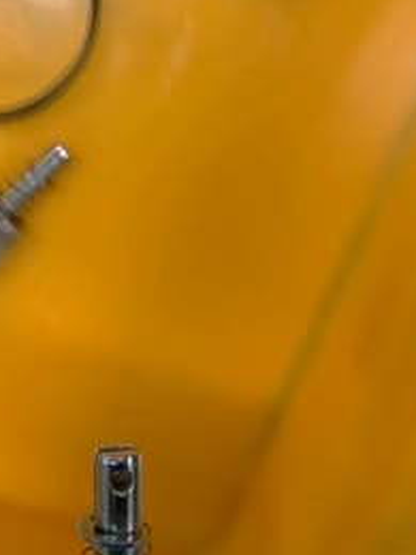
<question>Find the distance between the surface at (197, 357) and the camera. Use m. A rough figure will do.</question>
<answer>approximately 0.24 m</answer>
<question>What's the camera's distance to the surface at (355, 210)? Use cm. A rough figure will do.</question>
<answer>approximately 24 cm</answer>
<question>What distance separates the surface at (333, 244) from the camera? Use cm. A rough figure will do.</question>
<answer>approximately 24 cm</answer>
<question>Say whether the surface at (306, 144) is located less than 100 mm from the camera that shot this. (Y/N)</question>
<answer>N</answer>
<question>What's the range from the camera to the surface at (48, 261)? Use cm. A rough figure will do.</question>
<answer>approximately 23 cm</answer>
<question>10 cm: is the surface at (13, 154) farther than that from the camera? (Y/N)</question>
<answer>Y</answer>
